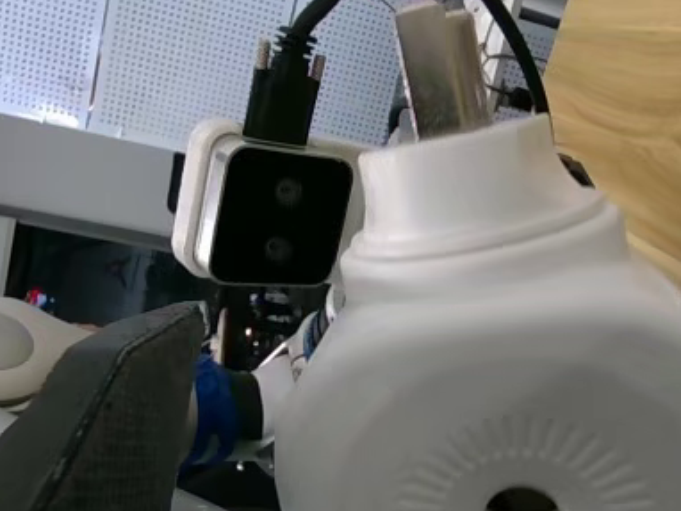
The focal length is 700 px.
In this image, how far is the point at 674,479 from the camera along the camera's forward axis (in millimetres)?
69

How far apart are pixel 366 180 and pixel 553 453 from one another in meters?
0.04

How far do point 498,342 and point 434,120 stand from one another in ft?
0.09

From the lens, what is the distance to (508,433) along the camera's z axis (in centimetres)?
7.3

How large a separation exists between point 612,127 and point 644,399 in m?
0.49

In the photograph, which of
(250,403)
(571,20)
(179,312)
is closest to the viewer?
(179,312)

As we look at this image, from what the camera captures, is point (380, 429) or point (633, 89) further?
point (633, 89)

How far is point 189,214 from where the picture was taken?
20.1cm

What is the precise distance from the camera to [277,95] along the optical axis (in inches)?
7.79

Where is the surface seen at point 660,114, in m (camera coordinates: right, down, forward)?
(0.214, -0.094, 0.450)

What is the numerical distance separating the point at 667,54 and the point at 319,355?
1.513 ft

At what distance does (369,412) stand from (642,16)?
517 millimetres

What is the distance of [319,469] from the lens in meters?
0.08

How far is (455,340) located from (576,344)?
12mm

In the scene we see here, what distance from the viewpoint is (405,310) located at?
0.244 feet

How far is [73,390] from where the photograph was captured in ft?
0.24

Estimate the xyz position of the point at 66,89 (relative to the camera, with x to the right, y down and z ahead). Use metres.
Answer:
(-0.603, -0.365, 1.574)

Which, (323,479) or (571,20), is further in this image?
(571,20)

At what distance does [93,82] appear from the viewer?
157.4cm

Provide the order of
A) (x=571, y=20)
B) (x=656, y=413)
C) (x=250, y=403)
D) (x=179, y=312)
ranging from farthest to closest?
(x=571, y=20)
(x=250, y=403)
(x=179, y=312)
(x=656, y=413)

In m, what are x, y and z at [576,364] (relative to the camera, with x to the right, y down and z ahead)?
(0.024, 0.011, 0.069)

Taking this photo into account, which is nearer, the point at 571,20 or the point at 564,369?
the point at 564,369

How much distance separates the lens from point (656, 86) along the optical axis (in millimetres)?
460
